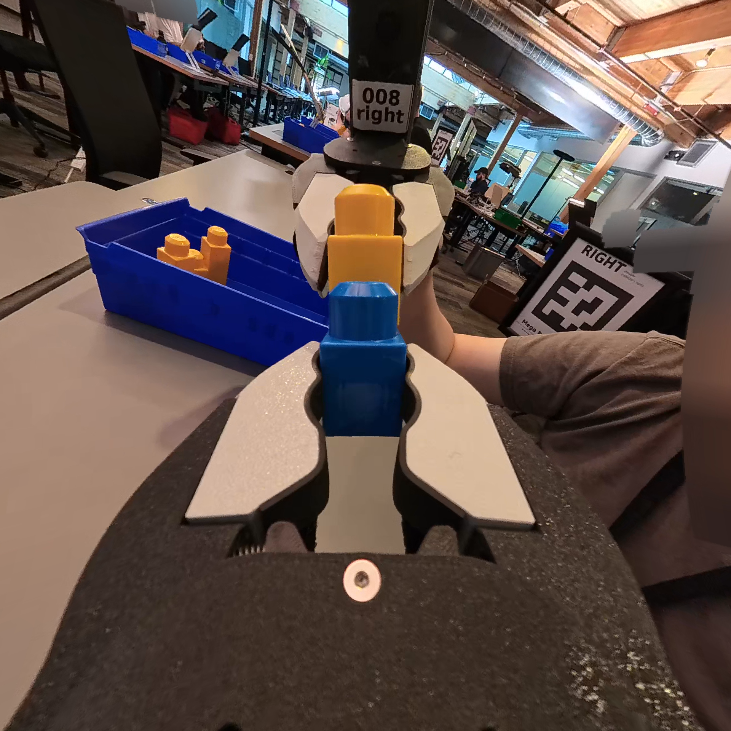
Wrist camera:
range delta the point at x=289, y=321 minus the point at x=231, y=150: -3849 mm
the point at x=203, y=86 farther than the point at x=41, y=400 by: 3178 mm
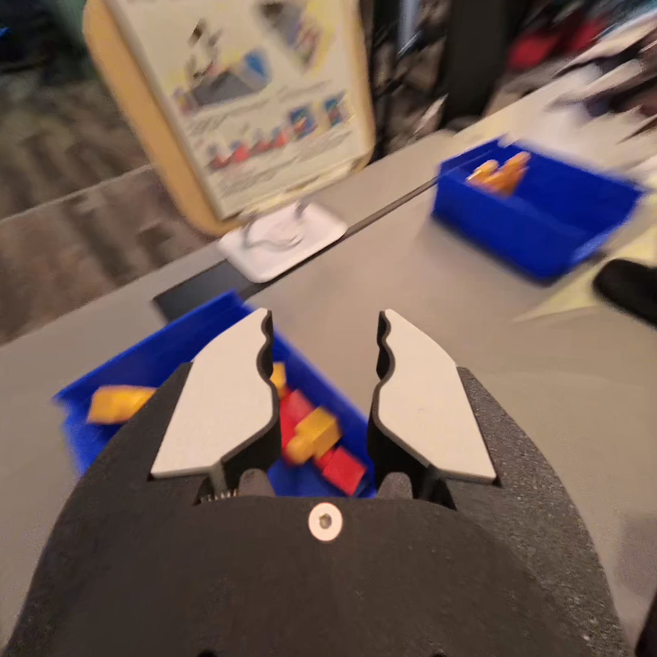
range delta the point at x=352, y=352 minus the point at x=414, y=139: -1961 mm
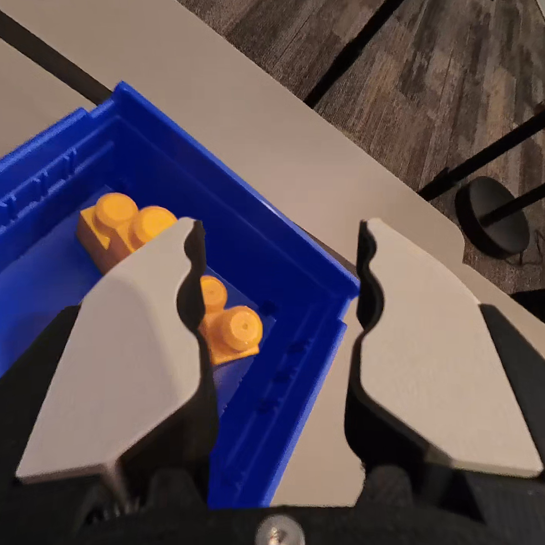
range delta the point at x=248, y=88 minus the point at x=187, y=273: 352 mm
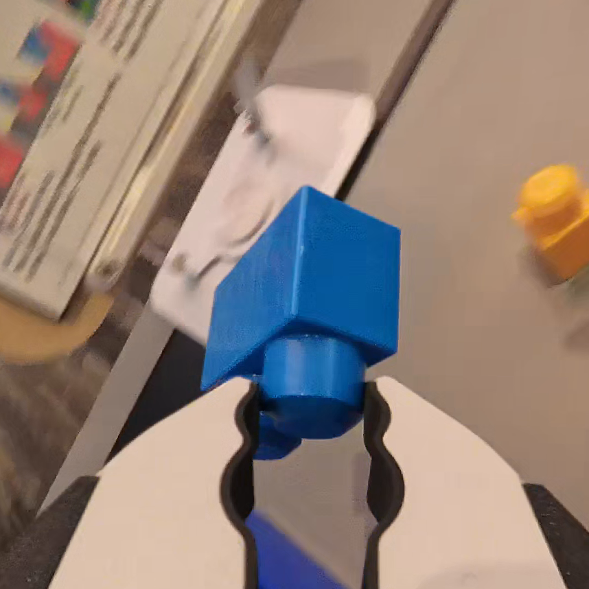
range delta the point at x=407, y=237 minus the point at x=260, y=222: -88 mm
